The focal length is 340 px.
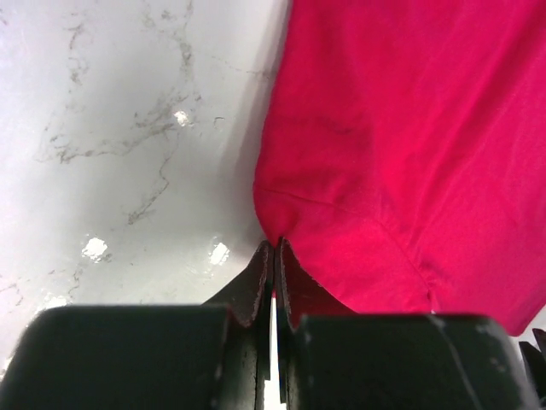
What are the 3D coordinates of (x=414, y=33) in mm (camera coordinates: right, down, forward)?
(59, -75, 143)

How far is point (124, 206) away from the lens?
0.392 ft

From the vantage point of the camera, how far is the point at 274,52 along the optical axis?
11.9 cm

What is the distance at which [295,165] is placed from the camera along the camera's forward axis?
0.148 m

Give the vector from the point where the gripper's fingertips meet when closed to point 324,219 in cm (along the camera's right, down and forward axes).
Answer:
(2.5, -1.2, 1.9)

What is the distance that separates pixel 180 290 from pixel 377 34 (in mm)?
139

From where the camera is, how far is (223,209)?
141mm

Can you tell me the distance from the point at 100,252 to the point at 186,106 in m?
0.063

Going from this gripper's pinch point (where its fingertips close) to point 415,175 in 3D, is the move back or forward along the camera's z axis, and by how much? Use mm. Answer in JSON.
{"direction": "forward", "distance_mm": 42}

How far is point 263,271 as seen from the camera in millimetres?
105

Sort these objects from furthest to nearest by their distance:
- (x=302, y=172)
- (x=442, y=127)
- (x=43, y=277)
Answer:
(x=442, y=127) → (x=302, y=172) → (x=43, y=277)

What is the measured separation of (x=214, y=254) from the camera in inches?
5.93

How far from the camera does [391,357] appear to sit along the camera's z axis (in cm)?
3.1

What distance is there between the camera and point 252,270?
0.106 metres

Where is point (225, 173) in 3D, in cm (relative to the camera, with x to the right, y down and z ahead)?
(-2.1, -1.3, 13.3)

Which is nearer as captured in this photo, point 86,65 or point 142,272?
point 86,65

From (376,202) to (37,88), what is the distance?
151 mm

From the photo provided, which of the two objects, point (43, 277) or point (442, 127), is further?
point (442, 127)

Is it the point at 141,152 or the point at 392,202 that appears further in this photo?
the point at 392,202

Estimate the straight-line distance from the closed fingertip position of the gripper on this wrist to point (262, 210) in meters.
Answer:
0.018

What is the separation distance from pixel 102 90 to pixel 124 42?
0.015 m

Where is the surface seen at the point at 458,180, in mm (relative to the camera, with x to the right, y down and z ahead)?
(117, -17, 215)

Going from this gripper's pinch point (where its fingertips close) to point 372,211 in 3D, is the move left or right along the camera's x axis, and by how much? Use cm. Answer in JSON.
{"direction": "right", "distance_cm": 5.2}

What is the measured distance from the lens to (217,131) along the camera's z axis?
0.404 feet

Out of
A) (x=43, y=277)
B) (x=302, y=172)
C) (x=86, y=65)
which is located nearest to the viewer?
(x=86, y=65)

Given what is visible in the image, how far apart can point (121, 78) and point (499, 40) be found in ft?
0.602

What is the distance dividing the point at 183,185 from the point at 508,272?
1.219ft
